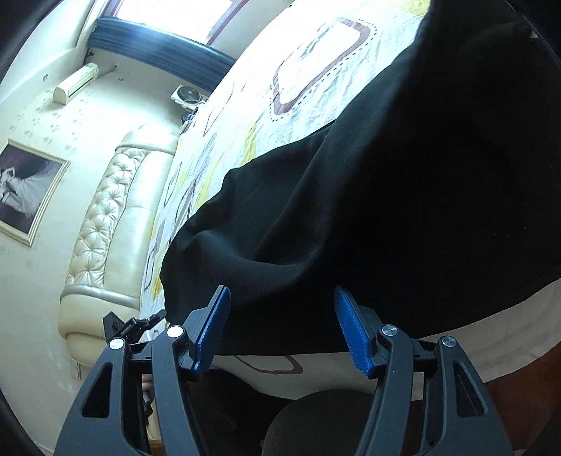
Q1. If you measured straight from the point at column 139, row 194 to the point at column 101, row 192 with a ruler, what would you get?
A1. roughly 34.6 cm

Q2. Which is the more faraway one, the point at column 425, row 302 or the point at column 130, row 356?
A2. the point at column 425, row 302

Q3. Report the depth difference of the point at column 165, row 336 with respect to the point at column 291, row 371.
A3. roughly -11.1 cm

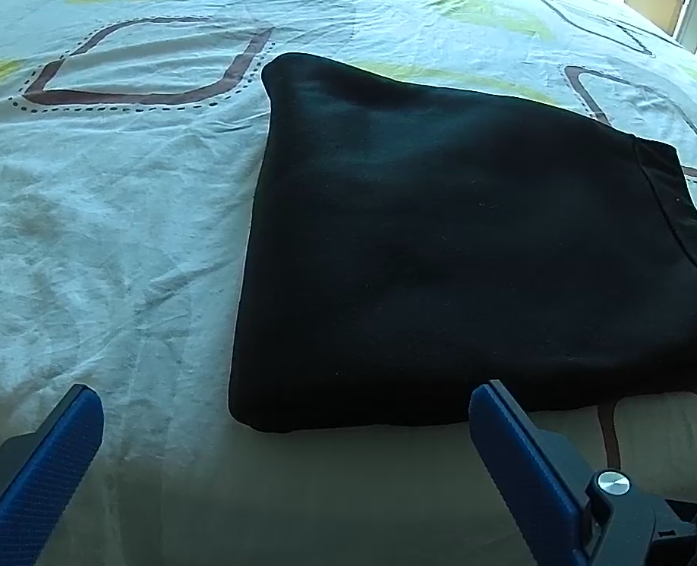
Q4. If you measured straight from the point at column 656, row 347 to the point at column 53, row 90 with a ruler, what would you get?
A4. roughly 48.1 cm

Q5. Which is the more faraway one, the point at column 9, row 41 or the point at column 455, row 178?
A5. the point at column 9, row 41

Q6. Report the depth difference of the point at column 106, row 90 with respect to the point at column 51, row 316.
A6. roughly 15.0 cm

